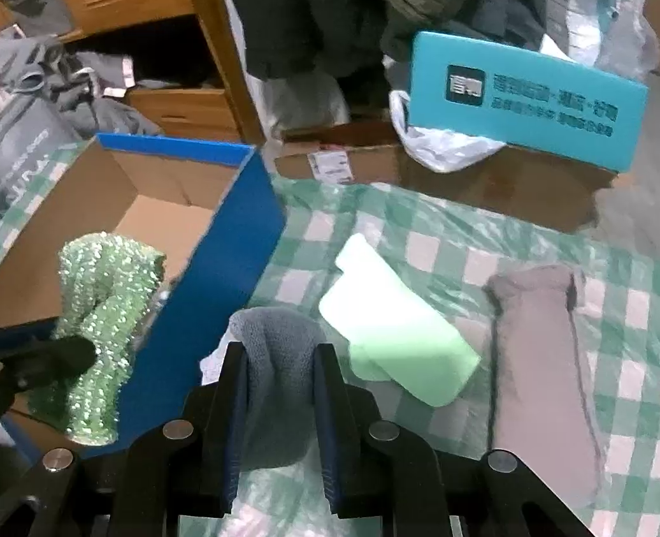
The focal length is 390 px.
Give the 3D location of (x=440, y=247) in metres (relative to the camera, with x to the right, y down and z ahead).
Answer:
(0.103, -0.019, 0.356)

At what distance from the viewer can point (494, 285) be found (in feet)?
0.982

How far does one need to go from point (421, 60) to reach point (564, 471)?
47.6 centimetres

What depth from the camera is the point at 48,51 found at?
2.159ft

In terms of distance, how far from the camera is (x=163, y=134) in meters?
0.961

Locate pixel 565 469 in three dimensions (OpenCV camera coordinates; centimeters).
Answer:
(18.9, 15.5, 23.8)

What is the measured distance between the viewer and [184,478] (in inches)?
2.55

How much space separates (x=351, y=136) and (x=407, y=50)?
33.6 centimetres

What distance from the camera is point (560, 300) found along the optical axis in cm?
27.1

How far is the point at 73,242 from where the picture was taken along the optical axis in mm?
162

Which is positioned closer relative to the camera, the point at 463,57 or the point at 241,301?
the point at 241,301

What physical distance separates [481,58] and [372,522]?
505mm

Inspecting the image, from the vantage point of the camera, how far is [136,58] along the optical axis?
2.964ft

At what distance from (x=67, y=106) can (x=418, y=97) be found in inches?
33.91

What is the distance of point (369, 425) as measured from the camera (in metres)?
0.081

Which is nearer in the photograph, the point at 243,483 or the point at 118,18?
the point at 243,483

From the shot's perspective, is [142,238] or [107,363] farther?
[142,238]

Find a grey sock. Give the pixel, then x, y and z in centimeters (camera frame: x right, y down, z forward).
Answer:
(279, 388), at (-1.5, 3.6, 11.5)
